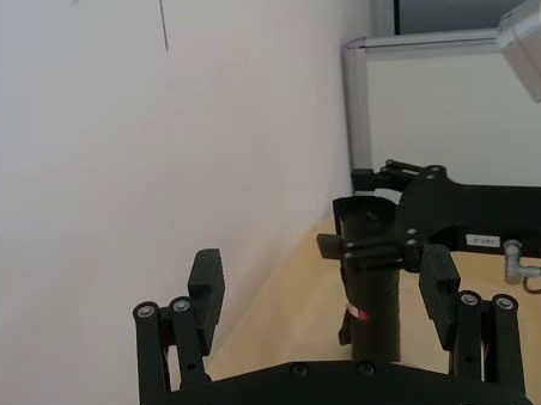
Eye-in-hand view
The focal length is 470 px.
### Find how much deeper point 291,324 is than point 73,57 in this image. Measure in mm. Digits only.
261

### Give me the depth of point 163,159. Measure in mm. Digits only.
327

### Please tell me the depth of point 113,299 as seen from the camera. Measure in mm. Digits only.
303

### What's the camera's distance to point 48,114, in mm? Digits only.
243

